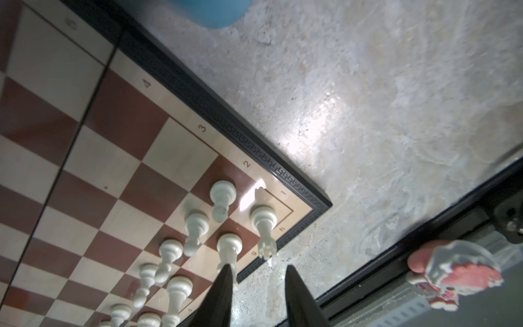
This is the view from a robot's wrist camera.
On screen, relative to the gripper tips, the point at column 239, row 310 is lower.
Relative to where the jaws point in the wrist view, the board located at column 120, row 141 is 6 cm up.
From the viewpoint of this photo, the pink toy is 14 cm away.
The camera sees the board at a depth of 10 cm.
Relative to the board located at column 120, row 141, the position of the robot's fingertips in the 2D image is lower.
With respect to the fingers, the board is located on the left.
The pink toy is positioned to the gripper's right.
